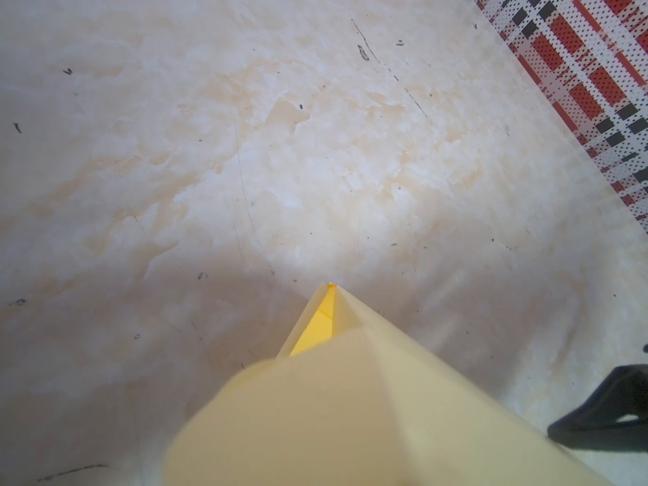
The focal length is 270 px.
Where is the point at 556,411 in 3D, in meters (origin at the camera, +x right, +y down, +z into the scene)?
(0.212, 0.143, 0.233)

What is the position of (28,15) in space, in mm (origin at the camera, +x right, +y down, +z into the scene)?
(-191, -139, 195)

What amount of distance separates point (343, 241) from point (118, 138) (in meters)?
0.16

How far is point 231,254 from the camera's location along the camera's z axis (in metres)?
0.18

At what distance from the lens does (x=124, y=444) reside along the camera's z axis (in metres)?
0.14

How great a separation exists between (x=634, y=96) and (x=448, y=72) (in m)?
0.37

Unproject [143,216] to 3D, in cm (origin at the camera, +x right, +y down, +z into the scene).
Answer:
(-10.8, -1.5, 17.6)

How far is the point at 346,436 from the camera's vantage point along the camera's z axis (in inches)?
2.75

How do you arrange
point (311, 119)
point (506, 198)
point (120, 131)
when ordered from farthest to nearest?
point (506, 198), point (311, 119), point (120, 131)

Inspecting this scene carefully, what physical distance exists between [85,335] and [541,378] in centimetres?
34.3

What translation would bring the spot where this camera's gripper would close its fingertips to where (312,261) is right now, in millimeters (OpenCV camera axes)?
(-15, -37, 108)

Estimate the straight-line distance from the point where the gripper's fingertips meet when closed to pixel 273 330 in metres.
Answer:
0.09

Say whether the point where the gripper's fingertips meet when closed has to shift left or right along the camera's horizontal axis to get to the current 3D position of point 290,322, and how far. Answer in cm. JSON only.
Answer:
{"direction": "left", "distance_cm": 2.8}

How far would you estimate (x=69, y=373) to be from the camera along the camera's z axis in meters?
0.14

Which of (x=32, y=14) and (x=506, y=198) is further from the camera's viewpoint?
(x=506, y=198)

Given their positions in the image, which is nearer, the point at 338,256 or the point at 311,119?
the point at 338,256

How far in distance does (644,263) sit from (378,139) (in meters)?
0.48

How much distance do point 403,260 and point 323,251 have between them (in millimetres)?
73

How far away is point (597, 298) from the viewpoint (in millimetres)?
314

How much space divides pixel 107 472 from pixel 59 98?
19.8 centimetres

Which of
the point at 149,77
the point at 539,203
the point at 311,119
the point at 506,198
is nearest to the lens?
the point at 149,77

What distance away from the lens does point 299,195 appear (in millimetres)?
218

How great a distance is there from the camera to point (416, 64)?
1.139ft

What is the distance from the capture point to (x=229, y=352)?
0.543 ft

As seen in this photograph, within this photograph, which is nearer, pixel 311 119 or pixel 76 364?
pixel 76 364

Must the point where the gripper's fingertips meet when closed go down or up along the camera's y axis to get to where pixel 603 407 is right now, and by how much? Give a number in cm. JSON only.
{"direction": "down", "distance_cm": 3.0}

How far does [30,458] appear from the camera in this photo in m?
0.13
